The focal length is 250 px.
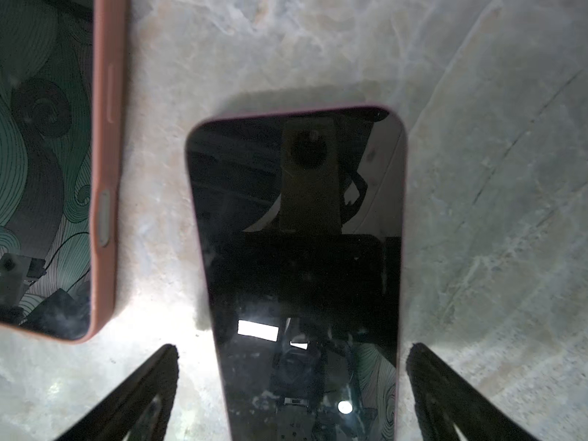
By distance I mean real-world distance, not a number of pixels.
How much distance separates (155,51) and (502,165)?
12.5cm

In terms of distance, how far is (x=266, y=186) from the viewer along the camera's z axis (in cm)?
8.3

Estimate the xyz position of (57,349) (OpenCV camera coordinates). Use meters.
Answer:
(-0.108, 0.055, 0.112)

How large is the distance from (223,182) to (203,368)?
0.081m

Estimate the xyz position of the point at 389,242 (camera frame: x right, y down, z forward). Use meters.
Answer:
(0.032, 0.007, 0.086)

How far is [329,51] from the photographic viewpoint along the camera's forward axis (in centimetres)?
8.1

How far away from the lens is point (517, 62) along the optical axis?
0.262ft

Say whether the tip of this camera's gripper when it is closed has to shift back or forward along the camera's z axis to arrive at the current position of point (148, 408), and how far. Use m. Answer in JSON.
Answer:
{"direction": "back", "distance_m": 0.021}

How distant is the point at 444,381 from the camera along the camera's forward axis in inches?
2.74

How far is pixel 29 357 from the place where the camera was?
0.372ft

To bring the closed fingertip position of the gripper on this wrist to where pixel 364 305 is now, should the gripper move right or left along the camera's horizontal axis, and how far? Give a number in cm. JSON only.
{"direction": "right", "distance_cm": 2.8}

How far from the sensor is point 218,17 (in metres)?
0.080

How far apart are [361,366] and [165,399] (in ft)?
0.234

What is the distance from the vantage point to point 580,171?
0.086 metres

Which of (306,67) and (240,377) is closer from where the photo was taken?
(306,67)

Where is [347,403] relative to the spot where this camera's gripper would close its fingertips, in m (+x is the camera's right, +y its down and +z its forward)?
(0.024, 0.021, 0.008)

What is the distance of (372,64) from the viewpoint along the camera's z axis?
0.081 meters

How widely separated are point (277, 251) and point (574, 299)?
0.376 ft

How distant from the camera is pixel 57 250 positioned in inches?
3.64

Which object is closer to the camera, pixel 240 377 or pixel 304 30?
pixel 304 30

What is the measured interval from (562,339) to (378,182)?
99mm

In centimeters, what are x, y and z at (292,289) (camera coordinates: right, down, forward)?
(-0.1, 2.3, 9.1)

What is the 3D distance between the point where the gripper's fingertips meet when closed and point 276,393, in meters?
0.021

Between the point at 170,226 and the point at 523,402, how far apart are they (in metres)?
0.162

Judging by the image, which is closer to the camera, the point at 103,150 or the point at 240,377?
the point at 103,150
